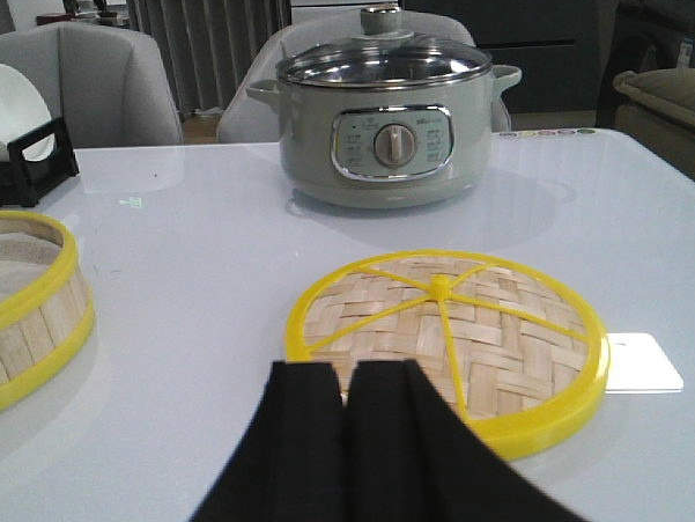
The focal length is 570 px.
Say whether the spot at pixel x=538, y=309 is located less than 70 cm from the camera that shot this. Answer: yes
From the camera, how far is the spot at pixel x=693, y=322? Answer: approximately 42.9 cm
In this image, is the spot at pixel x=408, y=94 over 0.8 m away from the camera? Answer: no
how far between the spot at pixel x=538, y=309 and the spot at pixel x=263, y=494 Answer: approximately 34.8 cm
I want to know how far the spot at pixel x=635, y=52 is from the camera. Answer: approximately 195.5 cm
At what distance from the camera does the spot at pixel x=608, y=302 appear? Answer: approximately 45.5 cm
